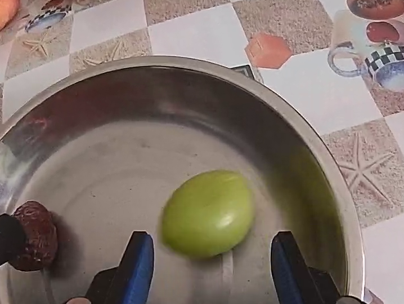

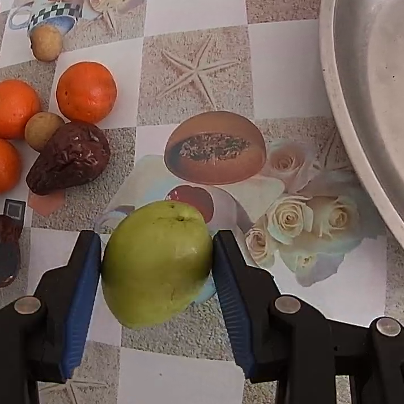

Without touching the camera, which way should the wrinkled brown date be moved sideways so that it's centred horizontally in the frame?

right

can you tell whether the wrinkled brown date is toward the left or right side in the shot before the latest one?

left

